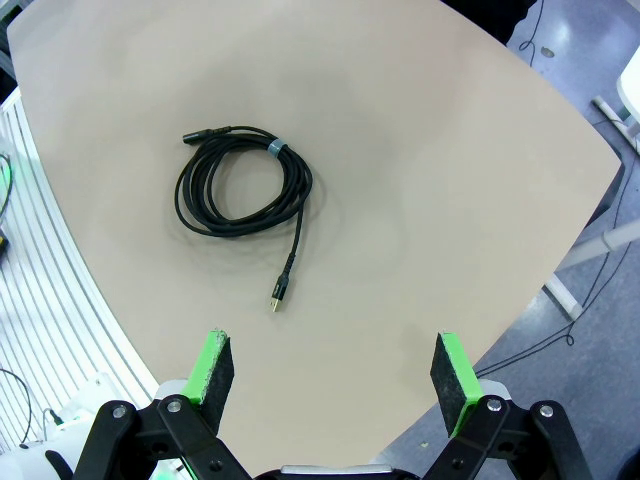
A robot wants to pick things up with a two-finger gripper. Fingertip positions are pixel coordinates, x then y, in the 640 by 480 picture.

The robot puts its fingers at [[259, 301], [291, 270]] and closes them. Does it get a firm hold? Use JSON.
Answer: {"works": false, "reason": "finger_hits_object"}

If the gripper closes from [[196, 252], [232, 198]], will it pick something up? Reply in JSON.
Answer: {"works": true}

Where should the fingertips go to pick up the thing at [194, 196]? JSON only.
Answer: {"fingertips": [[195, 246], [230, 209]]}

